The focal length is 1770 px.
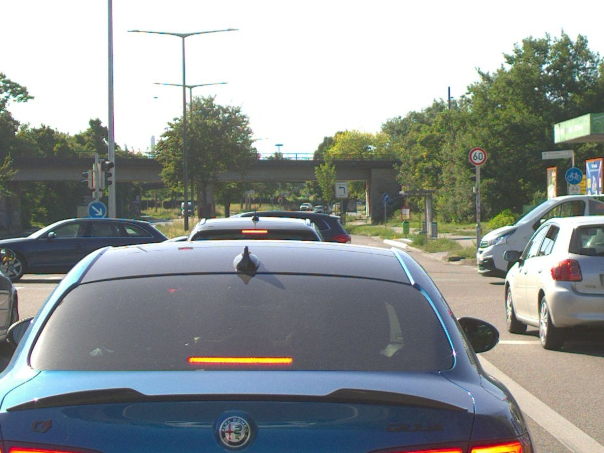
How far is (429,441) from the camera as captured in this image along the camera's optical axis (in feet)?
15.2

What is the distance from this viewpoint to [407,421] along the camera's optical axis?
4.62 m

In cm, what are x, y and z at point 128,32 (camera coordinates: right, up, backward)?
(-601, 667, -6145)

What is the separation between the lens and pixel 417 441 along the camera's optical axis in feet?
15.1

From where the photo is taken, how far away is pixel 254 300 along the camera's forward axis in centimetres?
490

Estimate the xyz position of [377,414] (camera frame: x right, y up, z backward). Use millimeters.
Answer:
(195, -481, -4565)

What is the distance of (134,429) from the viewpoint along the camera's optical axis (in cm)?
460

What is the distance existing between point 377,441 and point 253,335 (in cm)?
46

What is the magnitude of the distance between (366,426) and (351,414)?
60mm

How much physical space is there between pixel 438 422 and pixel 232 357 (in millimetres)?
580

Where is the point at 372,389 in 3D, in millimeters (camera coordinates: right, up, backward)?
(193, -445, -4875)

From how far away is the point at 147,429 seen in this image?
4.57 m

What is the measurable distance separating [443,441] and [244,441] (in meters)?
0.53

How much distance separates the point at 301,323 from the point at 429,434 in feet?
2.08

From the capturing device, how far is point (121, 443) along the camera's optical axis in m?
4.57

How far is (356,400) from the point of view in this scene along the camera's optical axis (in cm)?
469

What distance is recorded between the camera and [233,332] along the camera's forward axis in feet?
15.4
